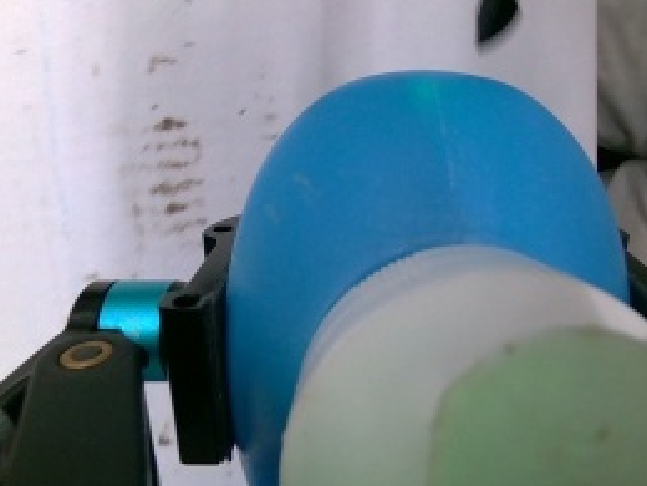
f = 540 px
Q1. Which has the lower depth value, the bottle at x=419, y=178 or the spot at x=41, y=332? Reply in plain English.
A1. In the comparison between the bottle at x=419, y=178 and the spot at x=41, y=332, the closer to the camera is the bottle at x=419, y=178.

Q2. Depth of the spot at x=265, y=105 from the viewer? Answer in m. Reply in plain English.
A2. Relative to the camera, the spot at x=265, y=105 sits at a depth of 0.297m.

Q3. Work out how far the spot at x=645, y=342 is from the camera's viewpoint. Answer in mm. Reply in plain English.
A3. The camera is separated from the spot at x=645, y=342 by 52mm.

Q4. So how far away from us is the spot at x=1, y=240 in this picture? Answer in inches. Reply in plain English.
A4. In camera coordinates, the spot at x=1, y=240 has a depth of 12.0in.

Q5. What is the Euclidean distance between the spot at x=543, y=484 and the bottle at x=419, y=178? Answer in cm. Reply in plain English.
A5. The spot at x=543, y=484 and the bottle at x=419, y=178 are 4.4cm apart.

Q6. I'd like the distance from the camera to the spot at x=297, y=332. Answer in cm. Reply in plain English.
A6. The spot at x=297, y=332 sits 7.8cm from the camera.

